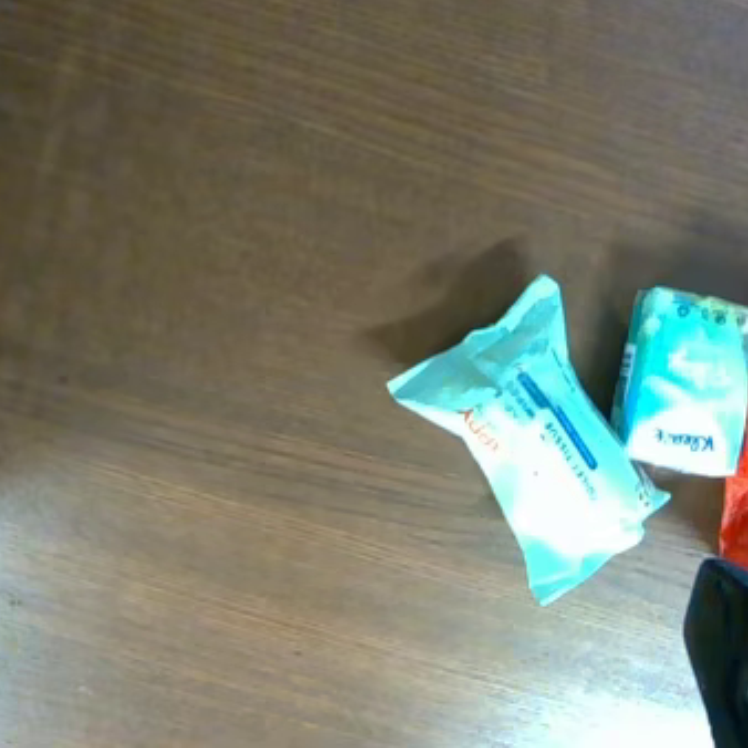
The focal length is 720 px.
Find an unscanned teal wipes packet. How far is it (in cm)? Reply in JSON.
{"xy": [496, 390], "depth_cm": 30.3}
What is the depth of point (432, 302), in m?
0.340
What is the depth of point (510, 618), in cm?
35.5
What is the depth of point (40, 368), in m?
0.351
